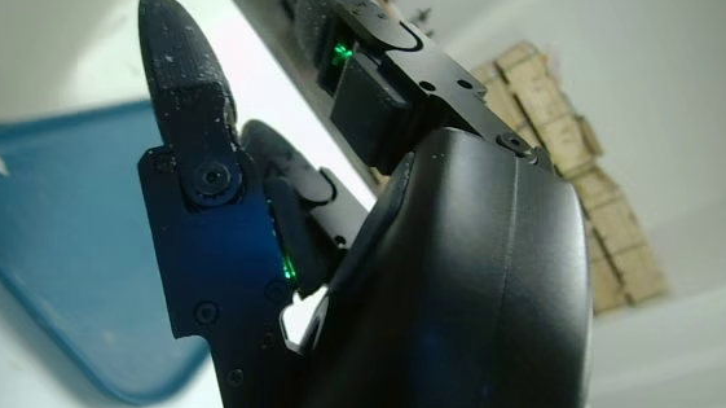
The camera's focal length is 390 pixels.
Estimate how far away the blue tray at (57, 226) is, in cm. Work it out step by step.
Real span ≈ 14.8 cm
Opposite edges: (38, 121), (96, 383)
Span in the image = √((96 - 38)² + (383 - 121)²) = 268 px
Depth = focal length · real span / span in the image = 390 · 14.8 / 268 = 21.5 cm
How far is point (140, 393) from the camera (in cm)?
20.4
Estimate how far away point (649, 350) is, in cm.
280.3
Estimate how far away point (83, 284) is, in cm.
20.6
